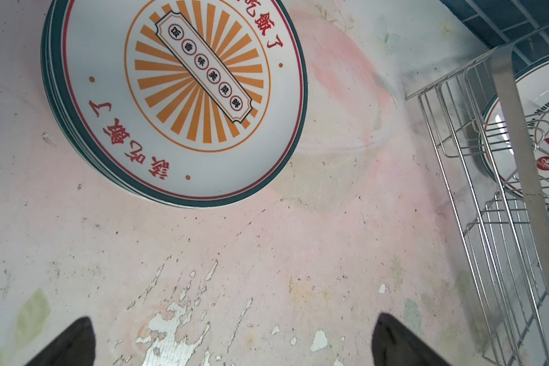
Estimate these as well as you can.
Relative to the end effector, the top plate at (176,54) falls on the left.
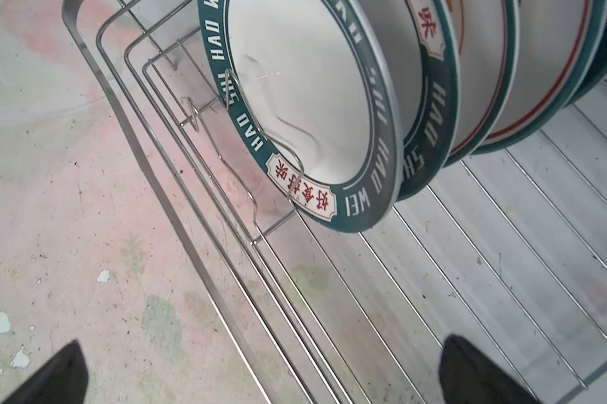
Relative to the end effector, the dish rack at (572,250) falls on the right.
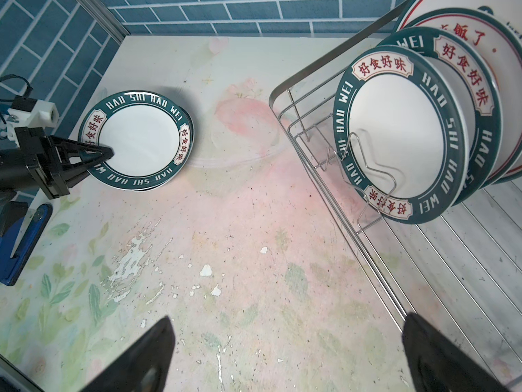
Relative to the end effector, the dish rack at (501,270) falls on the right.
